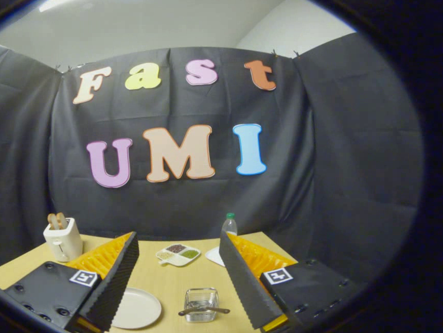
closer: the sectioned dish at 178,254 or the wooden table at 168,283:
wooden table
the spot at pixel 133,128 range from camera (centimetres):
88.7
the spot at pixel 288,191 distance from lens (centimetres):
89.8
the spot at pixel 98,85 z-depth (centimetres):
86.5
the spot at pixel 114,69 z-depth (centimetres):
90.0
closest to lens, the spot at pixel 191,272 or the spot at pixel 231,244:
spot at pixel 231,244
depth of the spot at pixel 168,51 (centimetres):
97.5
